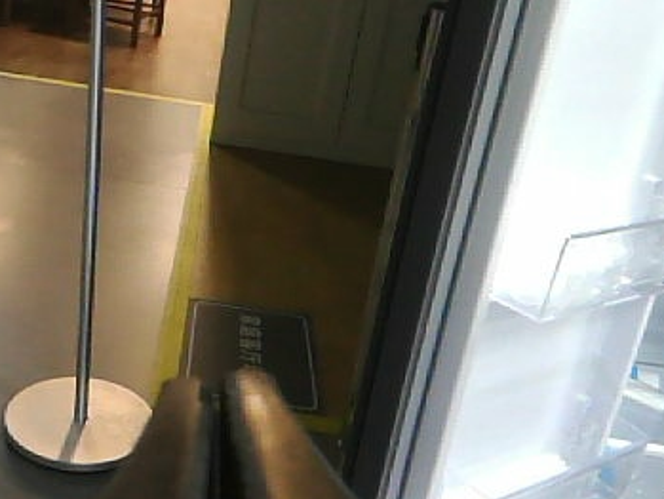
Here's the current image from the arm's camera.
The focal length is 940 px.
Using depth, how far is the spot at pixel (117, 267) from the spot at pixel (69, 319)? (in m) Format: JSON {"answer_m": 0.35}
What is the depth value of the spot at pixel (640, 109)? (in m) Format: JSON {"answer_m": 0.99}
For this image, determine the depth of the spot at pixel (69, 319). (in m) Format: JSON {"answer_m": 2.10}
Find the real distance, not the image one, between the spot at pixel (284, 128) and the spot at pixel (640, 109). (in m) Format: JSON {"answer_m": 2.80}
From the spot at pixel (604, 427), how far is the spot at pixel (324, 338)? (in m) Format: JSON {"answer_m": 1.15}
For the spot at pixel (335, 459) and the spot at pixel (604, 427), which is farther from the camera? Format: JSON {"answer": "spot at pixel (335, 459)"}
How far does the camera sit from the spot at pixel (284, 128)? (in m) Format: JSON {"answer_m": 3.72}
